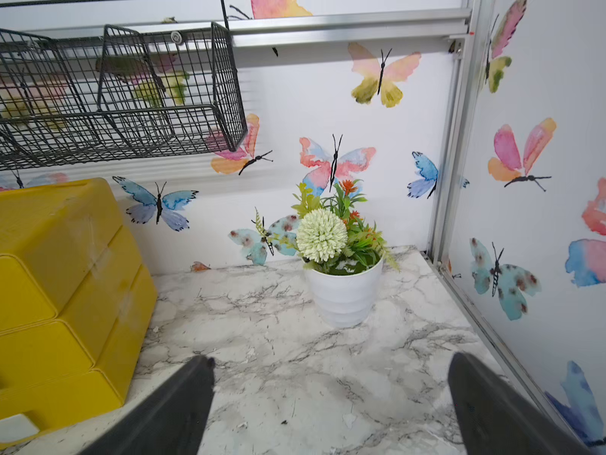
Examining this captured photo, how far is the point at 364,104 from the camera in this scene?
42.9 centimetres

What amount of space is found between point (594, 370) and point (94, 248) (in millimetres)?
608

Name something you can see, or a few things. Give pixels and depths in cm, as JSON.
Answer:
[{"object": "white potted plant", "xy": [344, 291], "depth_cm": 34.7}]

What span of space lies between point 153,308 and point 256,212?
9.53 inches

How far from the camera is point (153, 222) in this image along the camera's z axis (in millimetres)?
532

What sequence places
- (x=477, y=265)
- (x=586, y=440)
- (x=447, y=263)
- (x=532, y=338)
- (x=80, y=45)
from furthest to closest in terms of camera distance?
1. (x=447, y=263)
2. (x=477, y=265)
3. (x=80, y=45)
4. (x=532, y=338)
5. (x=586, y=440)

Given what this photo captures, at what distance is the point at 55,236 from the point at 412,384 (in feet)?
1.439

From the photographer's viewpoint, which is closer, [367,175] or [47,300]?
[47,300]

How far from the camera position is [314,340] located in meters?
0.394

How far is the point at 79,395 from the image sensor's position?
1.063 feet

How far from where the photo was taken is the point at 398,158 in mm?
472

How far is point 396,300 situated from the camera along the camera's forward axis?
436 mm

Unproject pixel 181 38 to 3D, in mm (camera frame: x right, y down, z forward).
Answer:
(-159, -234, 352)

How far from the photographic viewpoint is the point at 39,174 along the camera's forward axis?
19.24 inches

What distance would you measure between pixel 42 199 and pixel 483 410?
1.560 feet

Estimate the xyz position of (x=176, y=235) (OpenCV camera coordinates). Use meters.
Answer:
(-0.256, 0.015, 0.546)

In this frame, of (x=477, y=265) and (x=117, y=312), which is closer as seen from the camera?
(x=117, y=312)

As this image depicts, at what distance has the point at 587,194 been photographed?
9.54 inches
